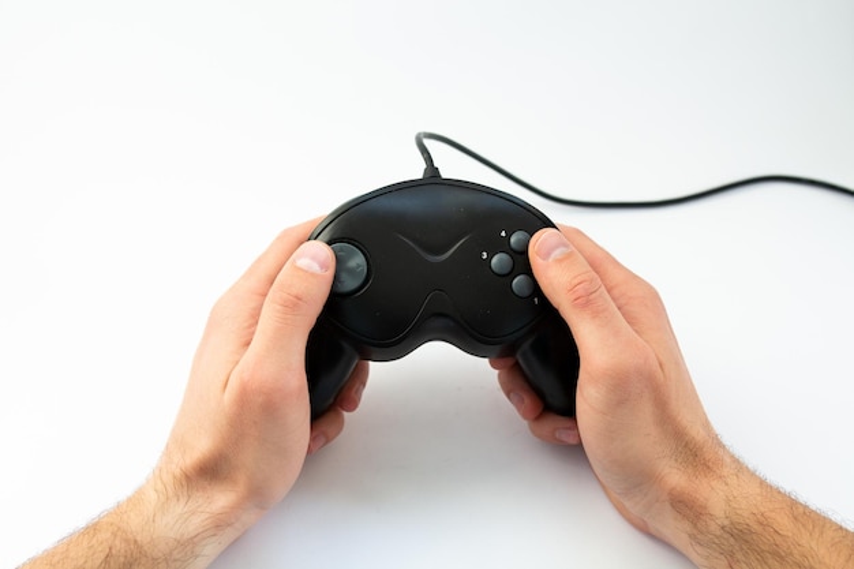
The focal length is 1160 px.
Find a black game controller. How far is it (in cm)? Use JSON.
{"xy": [437, 287], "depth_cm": 61.2}
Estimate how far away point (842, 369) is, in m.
0.69
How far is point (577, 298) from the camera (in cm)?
58.5
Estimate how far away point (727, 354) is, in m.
0.70
